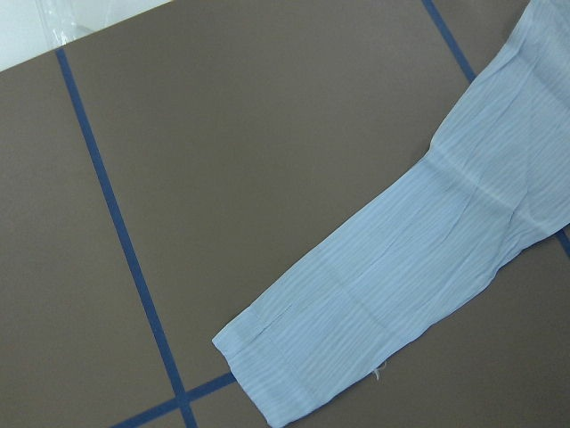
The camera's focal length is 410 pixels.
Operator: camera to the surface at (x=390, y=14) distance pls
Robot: 46.7cm.
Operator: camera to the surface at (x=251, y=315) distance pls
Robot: 40.3cm.
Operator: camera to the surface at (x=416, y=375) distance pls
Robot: 39.0cm.
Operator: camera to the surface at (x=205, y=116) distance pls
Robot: 44.7cm.
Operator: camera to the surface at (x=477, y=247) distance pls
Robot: 40.9cm.
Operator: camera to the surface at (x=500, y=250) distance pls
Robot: 40.8cm.
